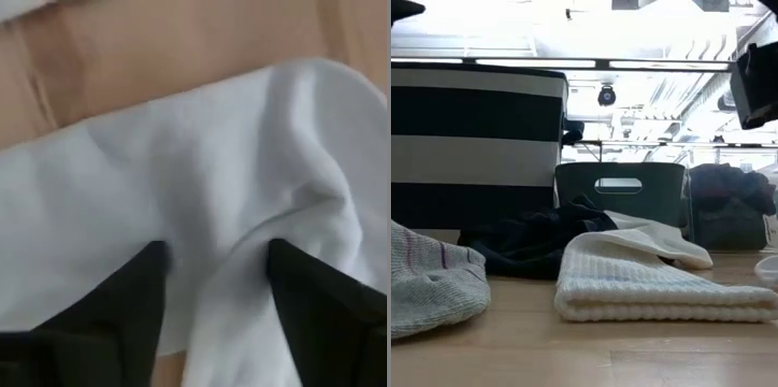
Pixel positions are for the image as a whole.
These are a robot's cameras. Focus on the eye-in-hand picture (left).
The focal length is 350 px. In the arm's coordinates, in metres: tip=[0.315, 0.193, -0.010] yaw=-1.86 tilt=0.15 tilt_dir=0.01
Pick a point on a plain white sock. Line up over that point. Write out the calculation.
Plain white sock: at (160, 171)
Spot straight below the gripper: (221, 254)
Error right in the picture ≈ -0.017 m
Error up in the picture ≈ 0.027 m
Picture right, in the arm's axes = (cos(yaw), sin(yaw)) = (cos(-1.86), sin(-1.86)) = (-0.285, -0.958)
Picture up, in the arm's axes = (-sin(yaw), cos(yaw)) = (0.958, -0.285)
Move = error right × picture right + error up × picture up = -0.017 × (-0.285, -0.958) + 0.027 × (0.958, -0.285) = (0.031, 0.009) m
Target = tip + move = (0.315, 0.193) + (0.031, 0.009) = (0.346, 0.202) m
Distance to move = √(0.031² + 0.009²) = 0.032 m
Already lined up (within 0.02 m)? 0.032 ≥ 0.02, so no
